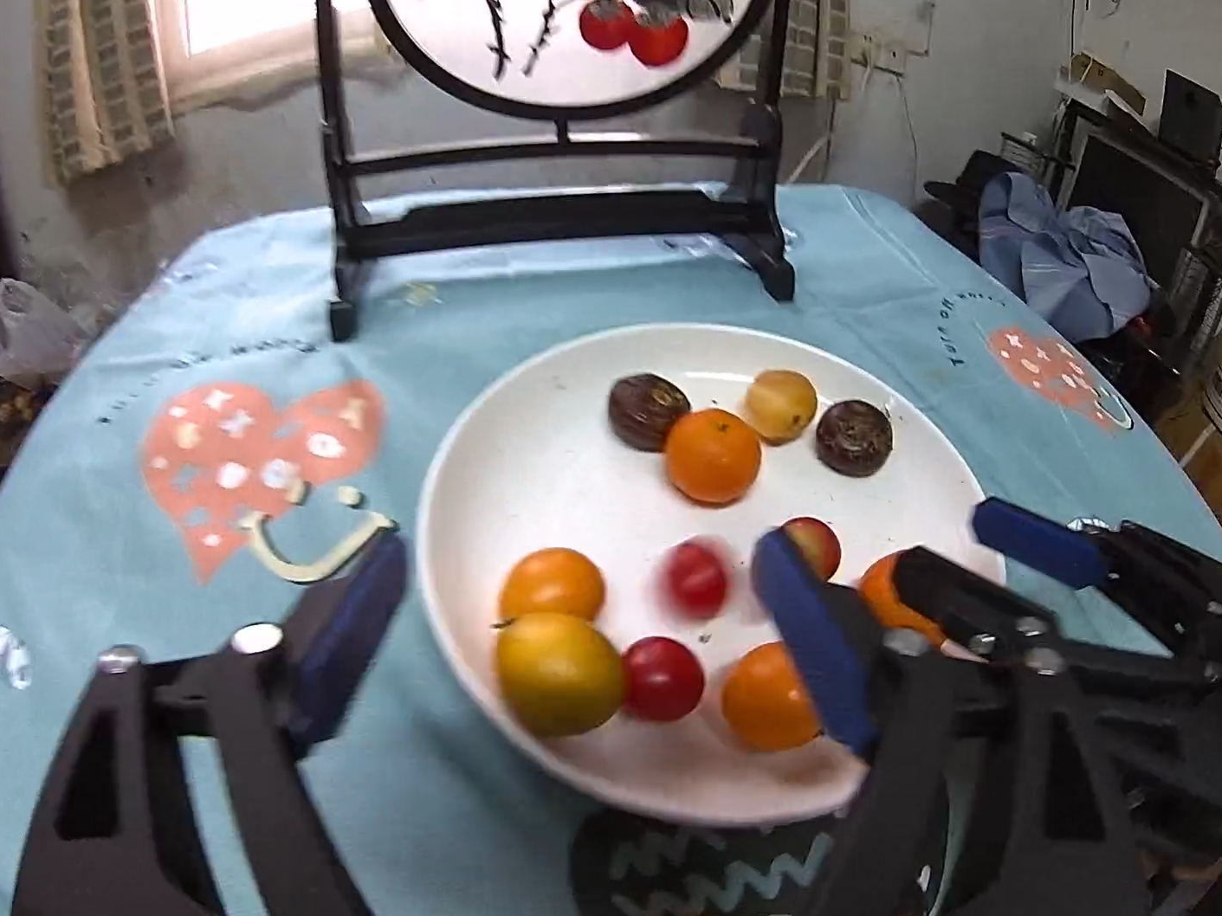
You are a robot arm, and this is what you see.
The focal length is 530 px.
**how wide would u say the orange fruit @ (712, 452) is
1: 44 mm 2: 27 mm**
1

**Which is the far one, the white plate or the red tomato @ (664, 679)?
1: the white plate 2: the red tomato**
1

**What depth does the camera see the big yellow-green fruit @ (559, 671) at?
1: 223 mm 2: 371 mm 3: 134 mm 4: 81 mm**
3

